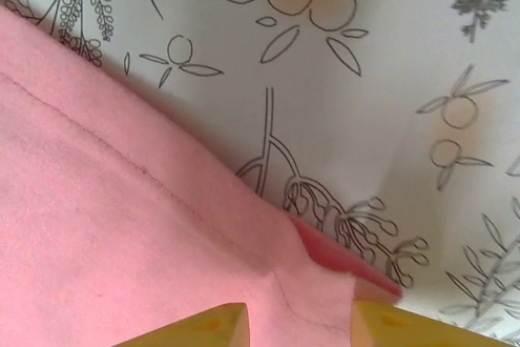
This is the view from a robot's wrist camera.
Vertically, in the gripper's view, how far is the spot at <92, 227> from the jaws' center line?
5mm up
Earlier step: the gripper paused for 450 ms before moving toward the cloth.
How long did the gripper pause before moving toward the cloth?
450 ms
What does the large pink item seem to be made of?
Soft fabric
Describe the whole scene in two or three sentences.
A piece of pink fabric with a stitched line near its edge lies across the lower left of the view, on a white surface printed with dark line drawings of plants and berries. Two yellow gripper fingertips reach in from the bottom edge, near a corner of the fabric where a darker pink fold shows.
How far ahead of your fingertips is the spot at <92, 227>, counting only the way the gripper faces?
~30mm
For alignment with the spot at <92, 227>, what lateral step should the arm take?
59mm left
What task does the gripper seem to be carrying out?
Handling or folding cloth
